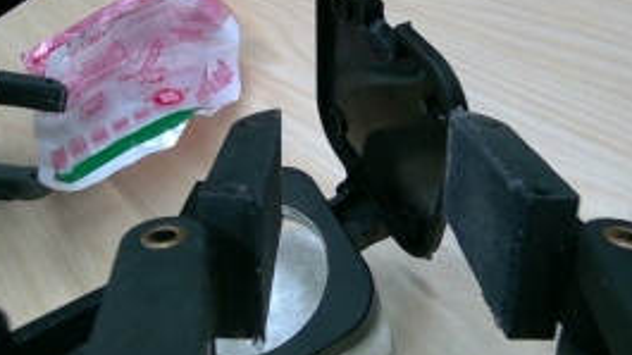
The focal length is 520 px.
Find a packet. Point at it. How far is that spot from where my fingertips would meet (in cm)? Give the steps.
Where the fingertips would meet: pixel (362, 149), depth ~ 11.2 cm
Packet: pixel (141, 63), depth ~ 35.0 cm
Ahead = object depth - fingertip depth = 35.0 - 11.2 = 23.8 cm
Right of the fingertips ~ -13.0 cm
Down from the fingertips ~ -4.4 cm
Distance = sqrt(ahead**2 + right**2 + down**2) = sqrt(23.8**2 + (-13.0)**2 + (-4.4)**2) = 27.5 cm
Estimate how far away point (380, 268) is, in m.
0.257
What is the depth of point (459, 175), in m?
0.096
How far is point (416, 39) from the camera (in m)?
0.122
